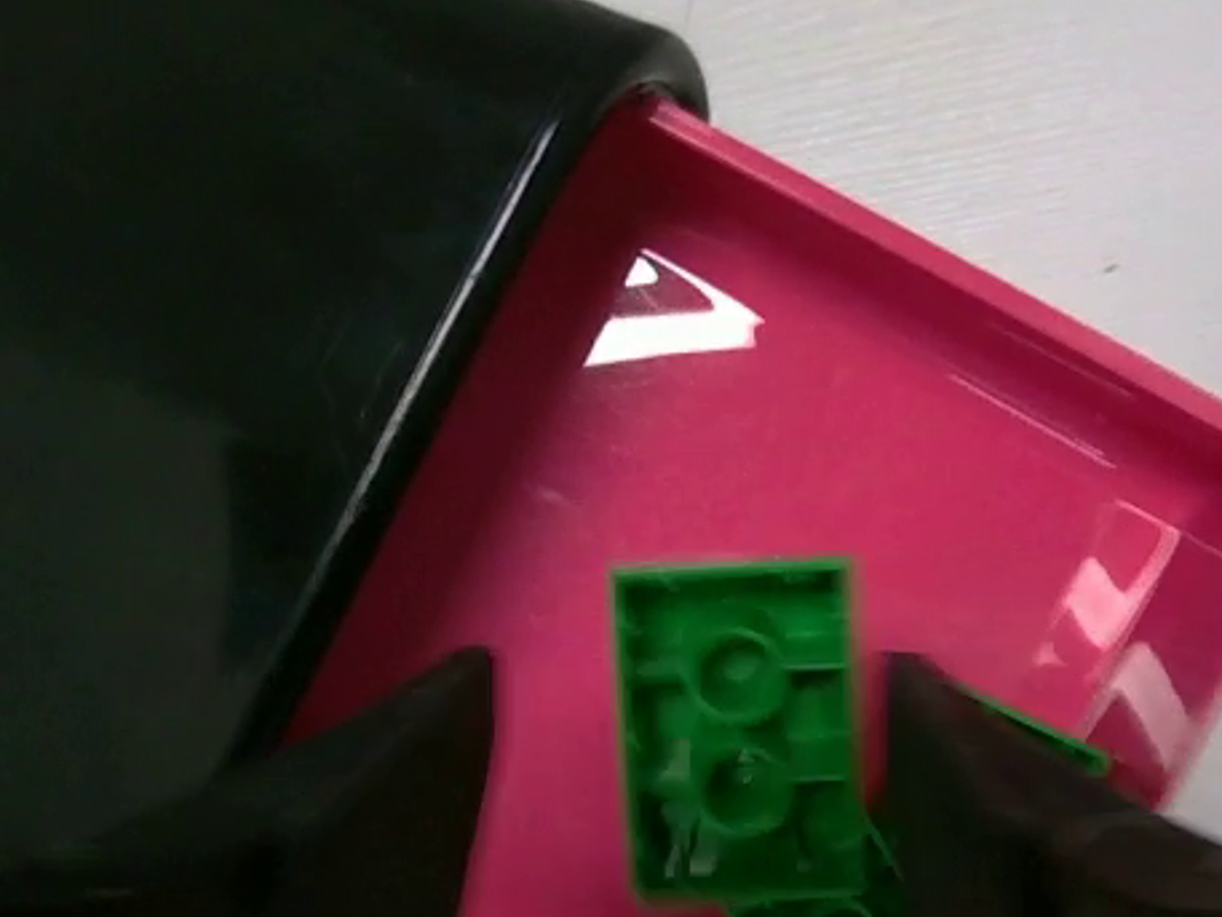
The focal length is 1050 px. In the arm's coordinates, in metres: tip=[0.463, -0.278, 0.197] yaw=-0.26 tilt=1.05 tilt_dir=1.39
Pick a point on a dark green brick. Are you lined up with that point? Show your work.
Dark green brick: at (731, 717)
Spot straight below the gripper: (685, 673)
Gap right in the image ≈ 0.008 m
Gap up in the image ≈ -0.006 m
Image right, in the arm's axes = (cos(yaw), sin(yaw)) = (cos(-0.26), sin(-0.26)) = (0.966, -0.257)
Image up, in the arm's axes = (-sin(yaw), cos(yaw)) = (0.257, 0.966)
Move = gap right × image right + gap up × image up = 0.008 × (0.966, -0.257) + (-0.006) × (0.257, 0.966) = (0.006, -0.008) m
Target = tip + move = (0.463, -0.278) + (0.006, -0.008) = (0.469, -0.286) m
Distance to move = √(0.006² + (-0.008)²) = 0.010 m
Lined up (within 0.02 m)? 0.010 < 0.02, so yes
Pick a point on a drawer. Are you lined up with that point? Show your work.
Drawer: at (958, 466)
Spot straight below the gripper: (685, 673)
Gap right in the image ≈ 0.044 m
Gap up in the image ≈ 0.043 m
Image right, in the arm's axes = (cos(yaw), sin(yaw)) = (cos(-0.26), sin(-0.26)) = (0.966, -0.257)
Image up, in the arm's axes = (-sin(yaw), cos(yaw)) = (0.257, 0.966)
Move = gap right × image right + gap up × image up = 0.044 × (0.966, -0.257) + 0.043 × (0.257, 0.966) = (0.054, 0.030) m
Target = tip + move = (0.463, -0.278) + (0.054, 0.030) = (0.517, -0.248) m
Distance to move = √(0.054² + 0.030²) = 0.062 m
Lined up (within 0.02 m)? 0.062 ≥ 0.02, so no
